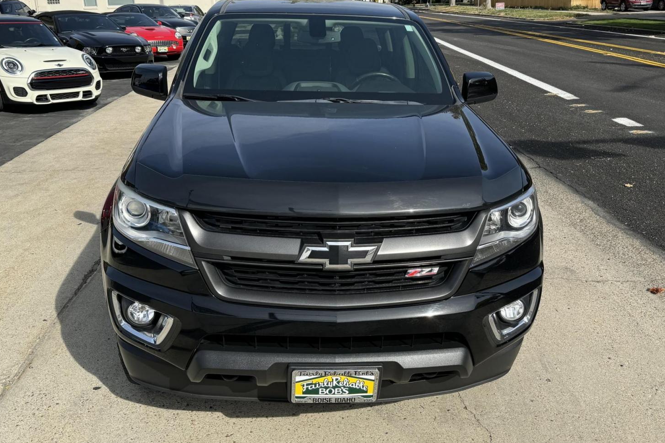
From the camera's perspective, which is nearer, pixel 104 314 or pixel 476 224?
pixel 476 224

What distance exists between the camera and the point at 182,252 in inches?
101

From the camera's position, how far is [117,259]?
268 centimetres

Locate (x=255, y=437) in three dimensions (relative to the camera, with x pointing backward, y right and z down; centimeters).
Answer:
(-294, -34, 95)

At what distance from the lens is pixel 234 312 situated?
249cm

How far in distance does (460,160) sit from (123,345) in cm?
163

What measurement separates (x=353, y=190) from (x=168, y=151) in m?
0.88

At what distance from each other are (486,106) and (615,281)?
7187 mm

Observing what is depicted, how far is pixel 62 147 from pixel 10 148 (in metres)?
0.73

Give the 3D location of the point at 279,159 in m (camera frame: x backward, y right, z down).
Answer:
(-2.78, -0.22, -0.26)

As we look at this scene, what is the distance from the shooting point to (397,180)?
8.66 ft

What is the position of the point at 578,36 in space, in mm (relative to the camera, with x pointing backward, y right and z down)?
(-25763, 9494, -7148)

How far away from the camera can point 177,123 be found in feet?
10.7

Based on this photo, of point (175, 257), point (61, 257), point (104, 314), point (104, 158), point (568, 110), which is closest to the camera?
point (175, 257)

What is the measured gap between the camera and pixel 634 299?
4.29 meters

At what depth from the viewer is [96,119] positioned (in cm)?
1066

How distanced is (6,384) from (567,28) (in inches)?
1272

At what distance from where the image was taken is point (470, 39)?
25.7 meters

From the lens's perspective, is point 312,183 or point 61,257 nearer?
point 312,183

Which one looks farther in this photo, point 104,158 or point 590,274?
point 104,158

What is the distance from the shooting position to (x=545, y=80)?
1405 cm

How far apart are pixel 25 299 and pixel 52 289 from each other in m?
0.19

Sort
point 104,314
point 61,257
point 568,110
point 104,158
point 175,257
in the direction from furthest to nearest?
point 568,110
point 104,158
point 61,257
point 104,314
point 175,257
